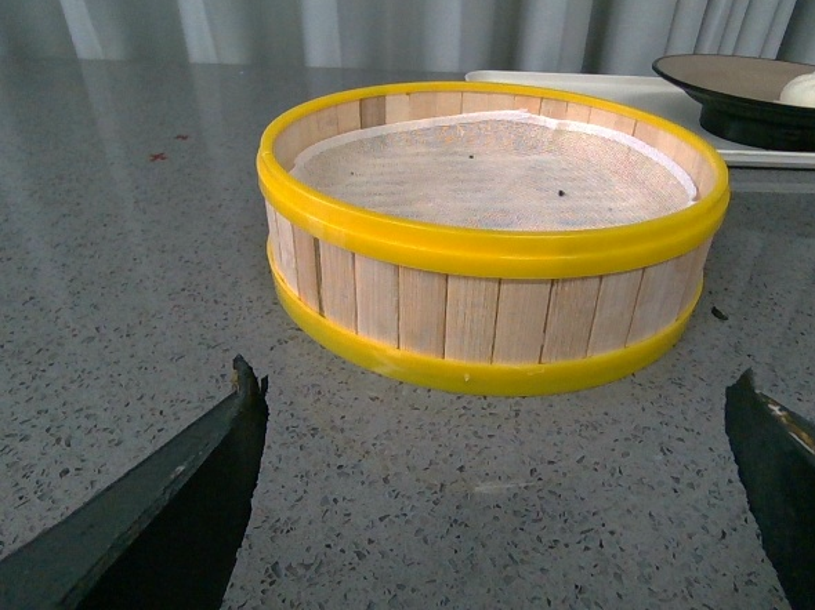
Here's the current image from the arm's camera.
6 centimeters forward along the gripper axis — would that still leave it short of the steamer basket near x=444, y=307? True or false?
True.
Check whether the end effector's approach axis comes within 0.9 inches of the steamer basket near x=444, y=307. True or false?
False.
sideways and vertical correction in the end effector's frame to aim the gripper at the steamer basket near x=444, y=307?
Left by 0.8 centimeters; down by 3.3 centimeters.
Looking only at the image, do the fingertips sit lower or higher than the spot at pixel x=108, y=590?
Higher.
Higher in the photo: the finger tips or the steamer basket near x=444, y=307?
The steamer basket near x=444, y=307.
